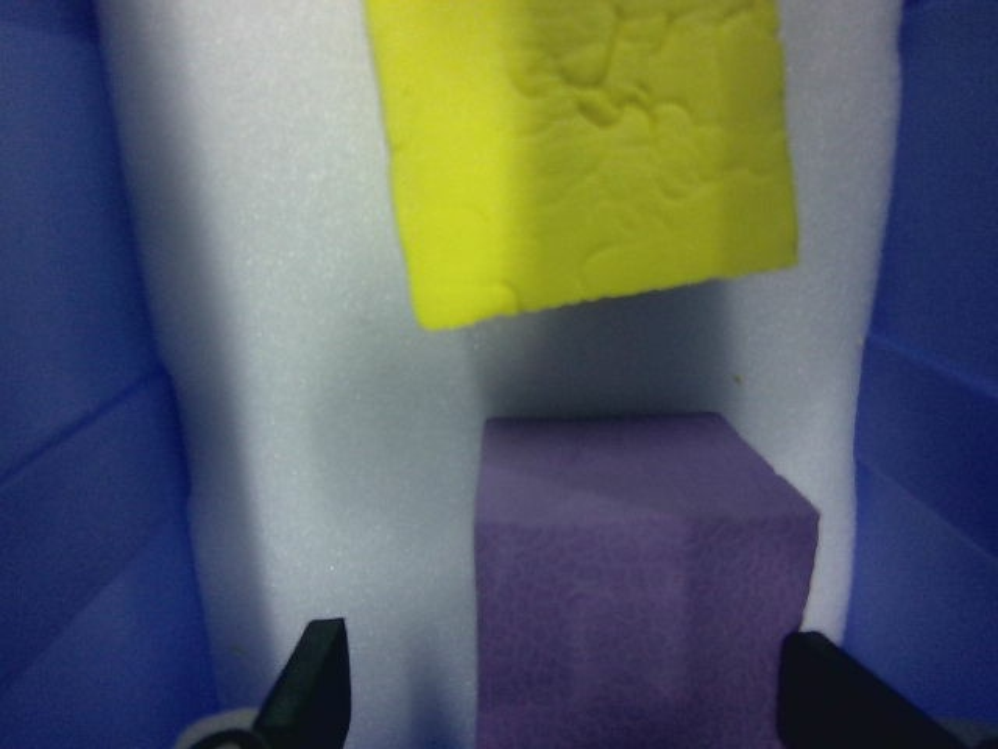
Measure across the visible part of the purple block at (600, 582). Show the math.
Real span ≈ 6.1 cm
Edge pixels: (476, 582), (810, 582)
Apparent span = 810 - 476 = 334 px
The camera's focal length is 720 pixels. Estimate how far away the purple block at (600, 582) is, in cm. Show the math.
Depth = focal length * real span / apparent span = 720 * 6.1 / 334 = 13.1 cm
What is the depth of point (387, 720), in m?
0.21
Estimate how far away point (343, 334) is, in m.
0.18
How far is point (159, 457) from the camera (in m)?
0.18
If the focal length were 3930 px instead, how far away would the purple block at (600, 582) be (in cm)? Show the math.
Depth = focal length * real span / apparent span = 3930 * 6.1 / 334 = 71.8 cm
